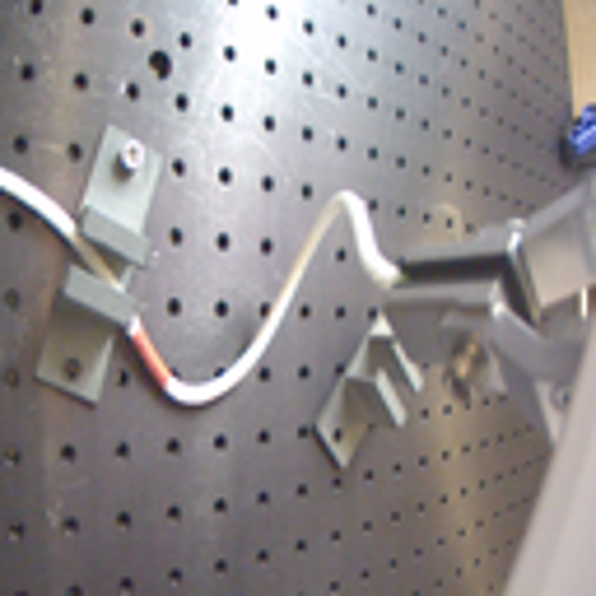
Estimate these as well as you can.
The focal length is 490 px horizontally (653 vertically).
The grey clip at (374, 393) lies at a distance from pixel (300, 76) of about 14.0 centimetres.
The grey clip at (374, 393) is at a depth of 26.5 centimetres.
By my estimate, pixel (34, 537) is 18.5 centimetres from the camera.
Between pixel (435, 90) and pixel (235, 449), the one closer to the camera is pixel (235, 449).
The difference in camera distance, pixel (300, 76) minus pixel (160, 132), is 4.6 centimetres.
The 3D distance between pixel (258, 444) and pixel (109, 188) comes to 12.2 centimetres.
